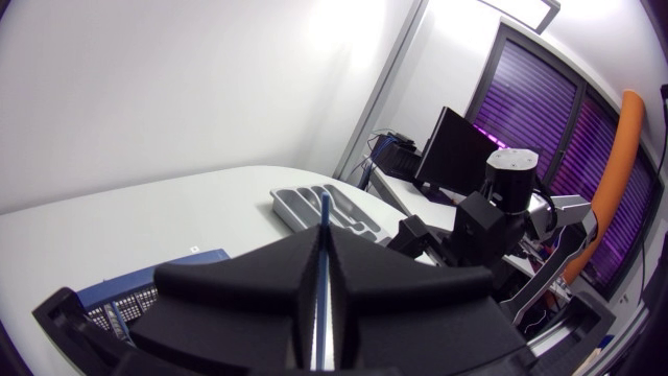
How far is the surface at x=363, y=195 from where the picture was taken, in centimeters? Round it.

104 cm

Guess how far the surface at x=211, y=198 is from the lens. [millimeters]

599 mm

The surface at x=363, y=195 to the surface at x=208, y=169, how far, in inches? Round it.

26 in

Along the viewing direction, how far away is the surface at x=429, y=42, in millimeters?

1908 mm

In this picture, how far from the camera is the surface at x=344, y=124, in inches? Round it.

54 in

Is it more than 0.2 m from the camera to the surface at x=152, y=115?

Yes

